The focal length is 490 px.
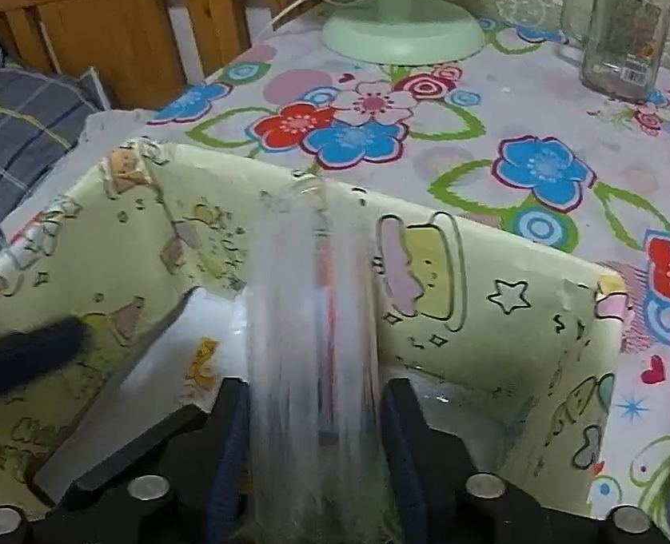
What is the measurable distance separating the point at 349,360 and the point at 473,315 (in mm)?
63

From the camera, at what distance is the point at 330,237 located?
0.14 meters

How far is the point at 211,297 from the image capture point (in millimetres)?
245

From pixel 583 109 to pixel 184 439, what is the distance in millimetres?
413

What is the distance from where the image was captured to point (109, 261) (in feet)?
0.64

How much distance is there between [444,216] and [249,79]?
350 mm

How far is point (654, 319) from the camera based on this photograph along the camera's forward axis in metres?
0.23

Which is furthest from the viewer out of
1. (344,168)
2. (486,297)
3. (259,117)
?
(259,117)

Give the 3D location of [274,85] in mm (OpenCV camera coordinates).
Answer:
(-54, -169, 423)

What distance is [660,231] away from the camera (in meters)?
0.27

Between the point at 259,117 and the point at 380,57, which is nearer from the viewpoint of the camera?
the point at 259,117

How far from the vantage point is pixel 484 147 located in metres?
0.34

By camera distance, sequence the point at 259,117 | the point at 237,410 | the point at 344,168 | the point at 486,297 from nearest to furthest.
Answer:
the point at 237,410, the point at 486,297, the point at 344,168, the point at 259,117

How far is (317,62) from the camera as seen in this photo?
17.71 inches

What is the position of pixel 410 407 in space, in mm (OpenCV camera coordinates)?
(17, 30, 106)

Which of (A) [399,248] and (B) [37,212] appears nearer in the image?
(A) [399,248]

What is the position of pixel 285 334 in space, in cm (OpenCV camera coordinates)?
(-1.3, 1.6, 12.5)

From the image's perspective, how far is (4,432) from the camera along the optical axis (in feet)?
0.52

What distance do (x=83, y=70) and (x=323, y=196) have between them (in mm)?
990

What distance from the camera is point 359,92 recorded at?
40.2cm

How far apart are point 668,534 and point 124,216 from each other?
0.905 feet

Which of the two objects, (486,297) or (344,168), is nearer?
(486,297)

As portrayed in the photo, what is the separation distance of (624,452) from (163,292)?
0.23 m
